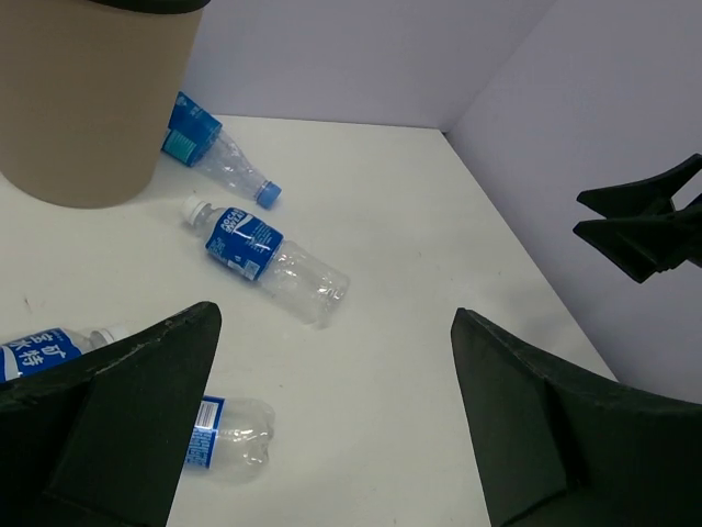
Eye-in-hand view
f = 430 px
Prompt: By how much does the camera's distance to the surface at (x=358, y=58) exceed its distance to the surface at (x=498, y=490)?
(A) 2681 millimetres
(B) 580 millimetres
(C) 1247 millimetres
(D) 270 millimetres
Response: (B)

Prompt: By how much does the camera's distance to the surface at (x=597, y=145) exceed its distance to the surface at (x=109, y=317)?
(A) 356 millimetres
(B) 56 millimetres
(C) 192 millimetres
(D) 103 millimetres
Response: (A)

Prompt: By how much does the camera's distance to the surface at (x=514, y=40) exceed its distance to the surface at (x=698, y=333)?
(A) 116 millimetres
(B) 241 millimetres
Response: (A)

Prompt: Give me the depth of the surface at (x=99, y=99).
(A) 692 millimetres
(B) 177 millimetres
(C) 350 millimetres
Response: (C)

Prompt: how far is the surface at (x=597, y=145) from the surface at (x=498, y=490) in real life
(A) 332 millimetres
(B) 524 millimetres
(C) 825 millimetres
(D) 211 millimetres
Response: (C)

